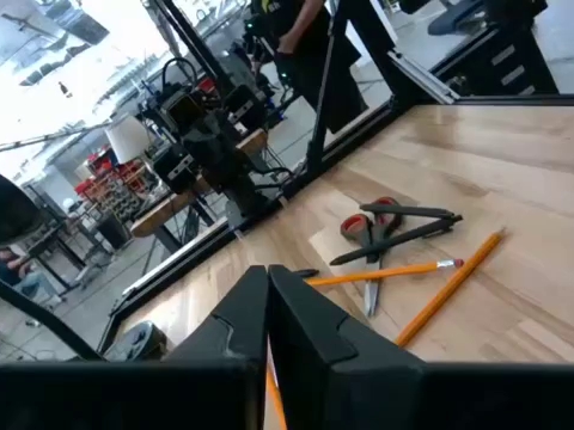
How far must you still advance to be level with the scissors at x=367, y=232 (millimetres)?
Answer:
The scissors at x=367, y=232: 336 millimetres.
Please give the horizontal and the vertical move that line up the jaws with the pencil at x=444, y=294. Use millimetres.
Answer:
The move is 161 millimetres to the right and 114 millimetres down.
If we only count the gripper's forward direction, how far is the pencil at x=444, y=294 from the fingertips (millimetres)?
Answer:
Looks like 184 millimetres.
Where does the scissors at x=367, y=232 sit laterally compared with the fingertips (millimetres)?
Answer:
144 millimetres to the right or so.
